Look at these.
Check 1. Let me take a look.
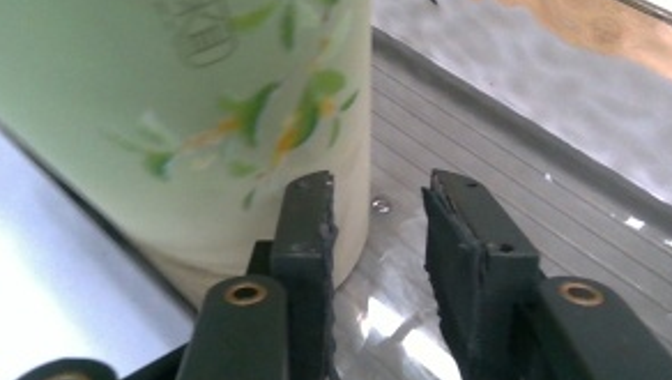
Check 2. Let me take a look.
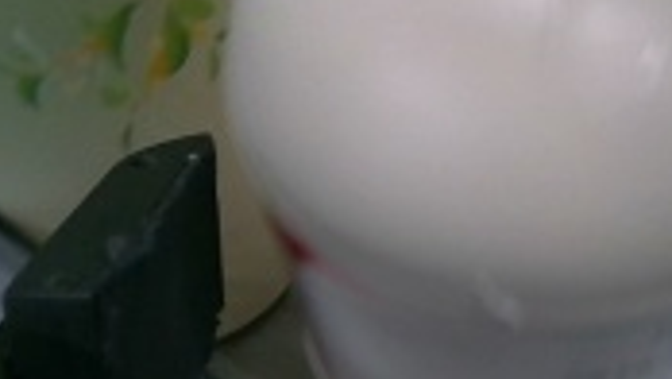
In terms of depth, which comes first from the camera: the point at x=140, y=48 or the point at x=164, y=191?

the point at x=164, y=191

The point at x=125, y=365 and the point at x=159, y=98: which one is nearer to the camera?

the point at x=125, y=365

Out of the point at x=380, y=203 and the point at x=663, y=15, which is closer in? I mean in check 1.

the point at x=663, y=15

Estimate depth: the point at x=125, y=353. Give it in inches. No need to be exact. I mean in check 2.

3 inches

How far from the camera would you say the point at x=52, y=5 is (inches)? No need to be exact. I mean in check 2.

5 inches

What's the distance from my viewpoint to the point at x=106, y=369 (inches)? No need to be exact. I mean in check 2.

3 inches

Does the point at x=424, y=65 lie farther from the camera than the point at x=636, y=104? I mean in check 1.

yes

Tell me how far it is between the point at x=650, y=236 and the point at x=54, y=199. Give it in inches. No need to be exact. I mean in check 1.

10 inches

